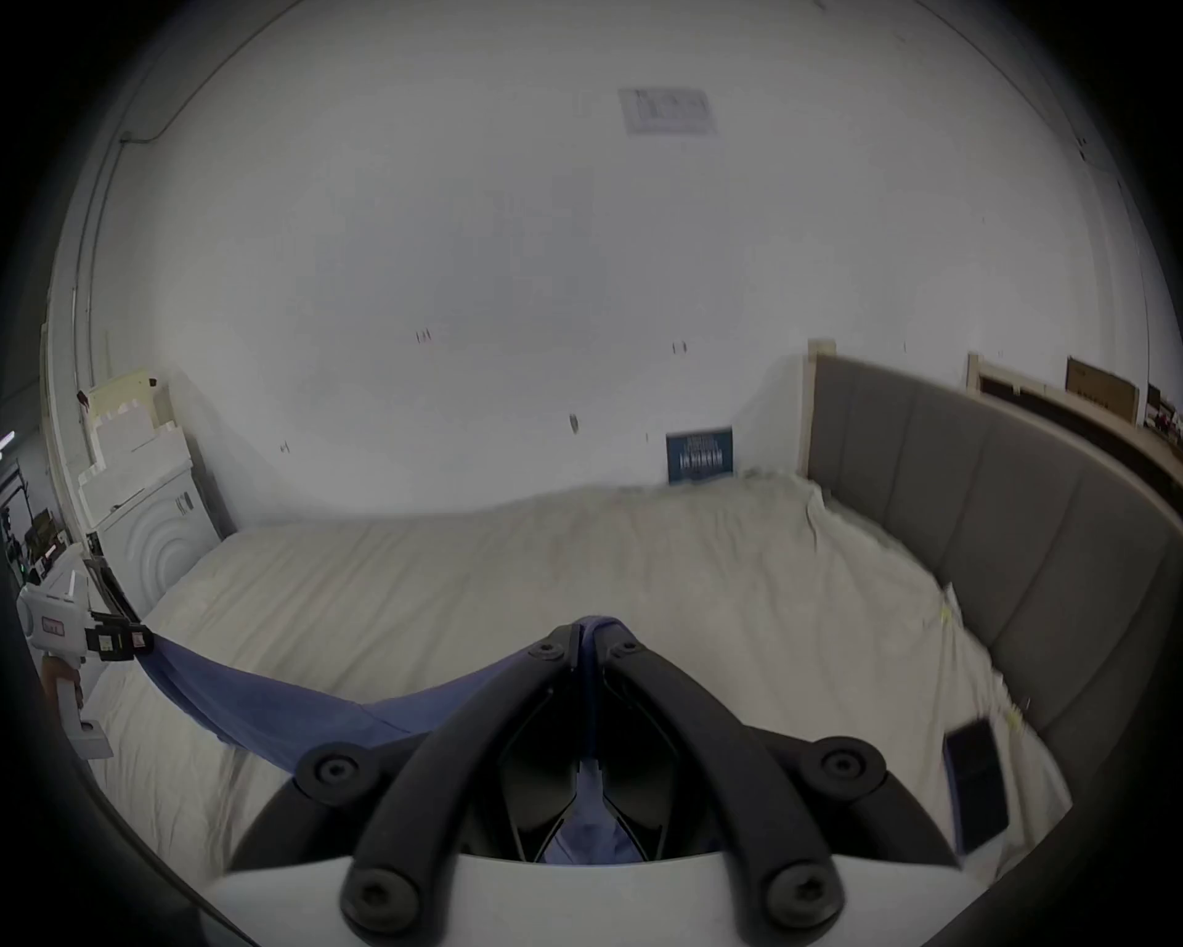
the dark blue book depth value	876mm
